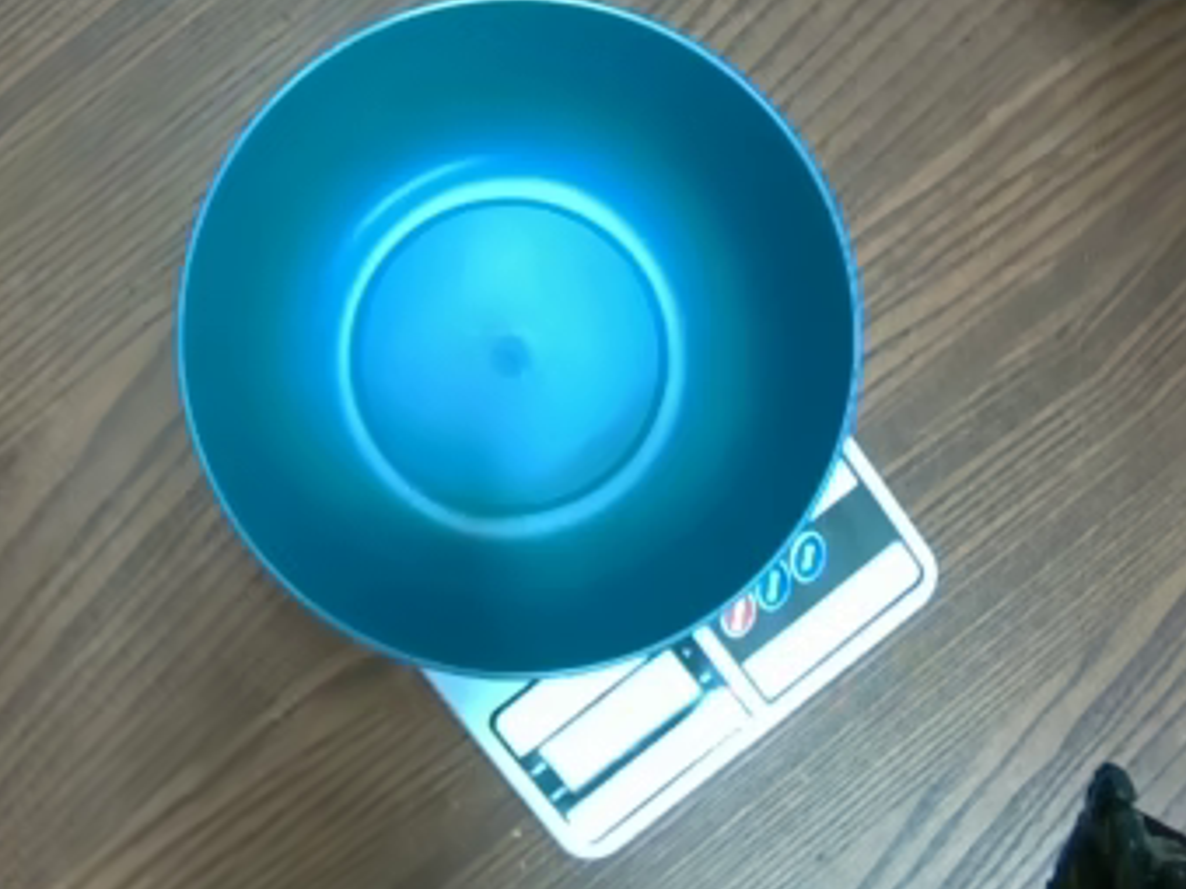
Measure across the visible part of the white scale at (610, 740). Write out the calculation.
Real size ≈ 15.3 cm
Edge pixels: (505, 772), (921, 541)
Apparent size = √((921 - 505)² + (772 - 541)²) = 476 px
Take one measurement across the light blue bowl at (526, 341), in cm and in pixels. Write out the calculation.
Real size ≈ 16.6 cm
Edge pixels: (180, 336), (858, 336)
Apparent size = 858 - 180 = 678 px
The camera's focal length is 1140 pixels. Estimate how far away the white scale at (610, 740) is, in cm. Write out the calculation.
Depth = focal length · real size / apparent size = 1140 · 15.3 / 476 = 36.6 cm
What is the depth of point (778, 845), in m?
0.381
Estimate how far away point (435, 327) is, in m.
0.341
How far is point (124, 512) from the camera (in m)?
0.370
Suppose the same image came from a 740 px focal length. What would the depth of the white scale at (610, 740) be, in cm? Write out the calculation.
Depth = focal length · real size / apparent size = 740 · 15.3 / 476 = 23.8 cm
